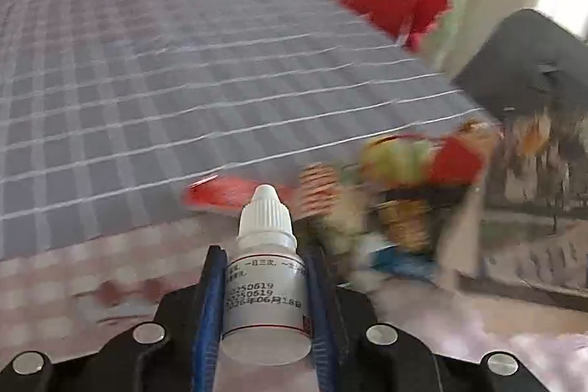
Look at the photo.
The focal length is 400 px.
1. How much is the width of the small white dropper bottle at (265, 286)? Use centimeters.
2.1 cm, roughly.
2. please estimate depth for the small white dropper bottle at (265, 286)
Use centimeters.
10.2 cm from the camera.
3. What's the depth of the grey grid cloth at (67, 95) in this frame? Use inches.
Its depth is about 13.7 in.
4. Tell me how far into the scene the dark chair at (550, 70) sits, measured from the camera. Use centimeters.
Maybe 65.1 cm.
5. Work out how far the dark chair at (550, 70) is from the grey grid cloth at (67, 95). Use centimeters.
About 83.2 cm apart.
